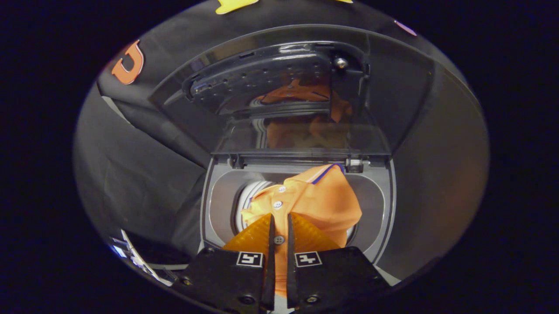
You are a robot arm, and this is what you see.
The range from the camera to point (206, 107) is 0.148 metres.
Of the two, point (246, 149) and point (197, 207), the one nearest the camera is point (246, 149).
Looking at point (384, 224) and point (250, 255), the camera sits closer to point (250, 255).
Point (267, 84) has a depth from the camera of 0.115 metres.
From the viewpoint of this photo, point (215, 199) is 0.262 metres away.
